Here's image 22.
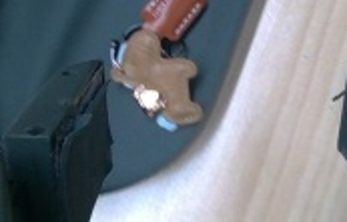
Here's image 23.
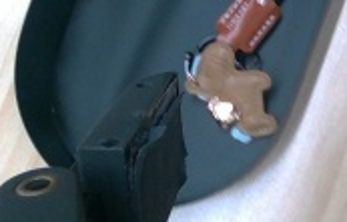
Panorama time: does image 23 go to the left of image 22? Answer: Yes.
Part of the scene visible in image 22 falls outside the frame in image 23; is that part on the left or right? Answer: Right.
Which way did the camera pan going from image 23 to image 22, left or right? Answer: Right.
